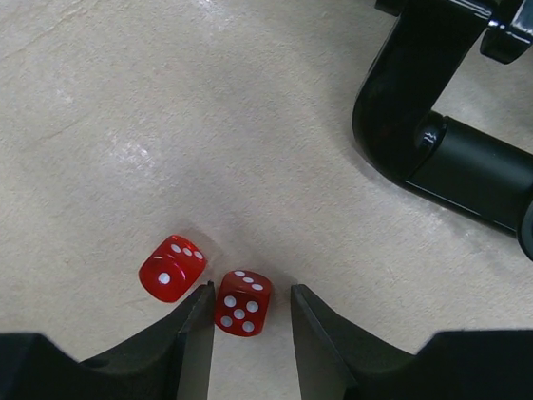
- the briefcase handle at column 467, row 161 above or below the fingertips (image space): above
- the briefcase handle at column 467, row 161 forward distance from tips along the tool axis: 0.6 centimetres
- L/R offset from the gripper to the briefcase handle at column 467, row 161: right: 6.1 centimetres
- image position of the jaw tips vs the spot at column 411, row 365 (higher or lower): higher
